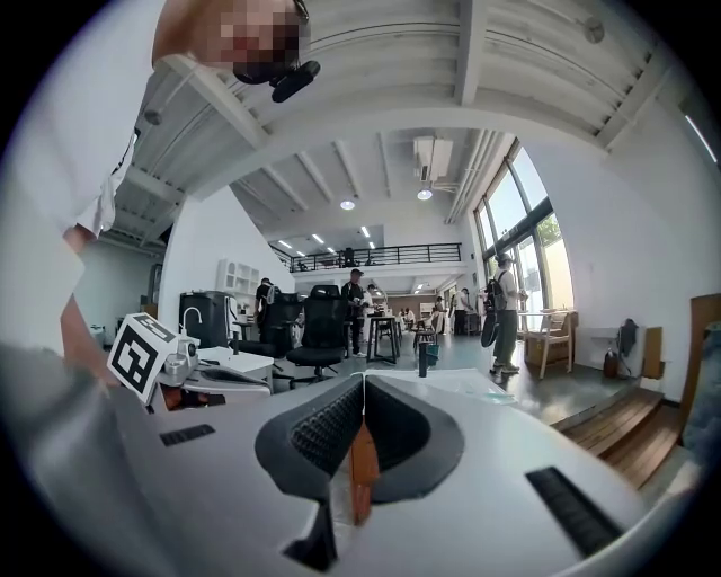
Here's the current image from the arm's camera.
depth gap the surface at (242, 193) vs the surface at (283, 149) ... 3.93m.
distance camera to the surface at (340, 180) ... 5.49m.
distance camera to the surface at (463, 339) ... 4.12m.
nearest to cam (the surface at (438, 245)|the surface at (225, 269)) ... The surface at (225, 269).
